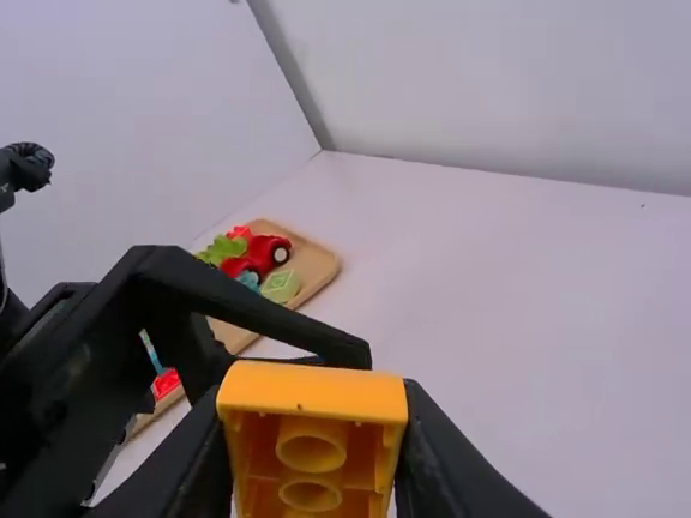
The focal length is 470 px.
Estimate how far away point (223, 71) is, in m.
0.78
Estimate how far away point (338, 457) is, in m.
0.08
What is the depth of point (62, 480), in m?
0.13
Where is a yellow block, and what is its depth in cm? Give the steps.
Pixel: (313, 433)
Edges: (226, 439), (401, 439)
Apparent size = 401 - 226 = 175 px
True size: about 3.0 cm
Depth = focal length * true size / apparent size = 470 * 3.0 / 175 = 8.1 cm
